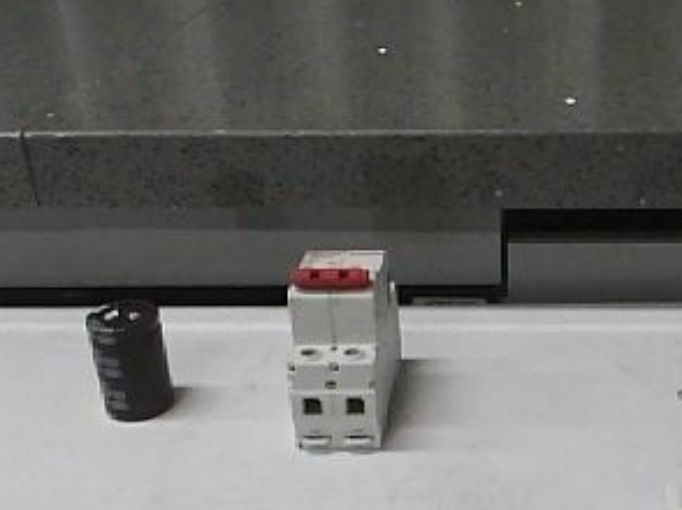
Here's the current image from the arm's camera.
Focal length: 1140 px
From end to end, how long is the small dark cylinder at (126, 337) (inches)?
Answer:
Estimated 2.0in.
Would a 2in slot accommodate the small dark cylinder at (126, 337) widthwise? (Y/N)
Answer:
Y
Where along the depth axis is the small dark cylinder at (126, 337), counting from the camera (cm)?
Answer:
Depth: 48.3cm.
